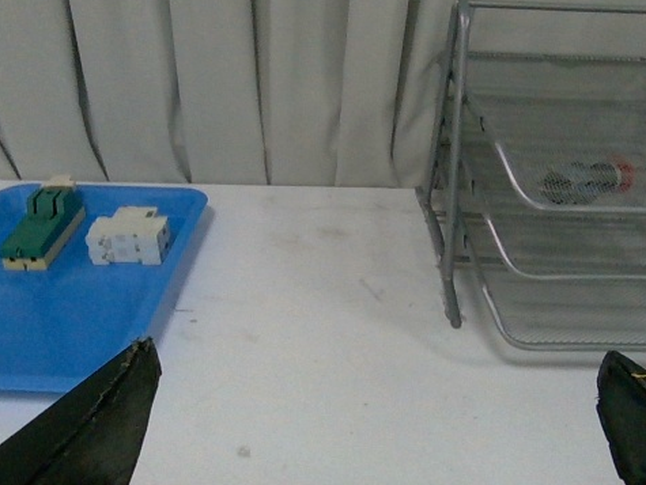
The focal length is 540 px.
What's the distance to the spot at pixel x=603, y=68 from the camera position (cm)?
Roughly 64.2 cm.

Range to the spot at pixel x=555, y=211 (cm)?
Roughly 37.6 cm.

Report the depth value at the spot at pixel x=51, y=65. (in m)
Roughly 0.652 m.

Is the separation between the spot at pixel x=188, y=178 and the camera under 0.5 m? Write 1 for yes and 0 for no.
0

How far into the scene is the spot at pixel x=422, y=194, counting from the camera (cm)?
Roughly 73.2 cm.

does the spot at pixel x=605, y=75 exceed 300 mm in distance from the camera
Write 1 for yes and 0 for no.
1

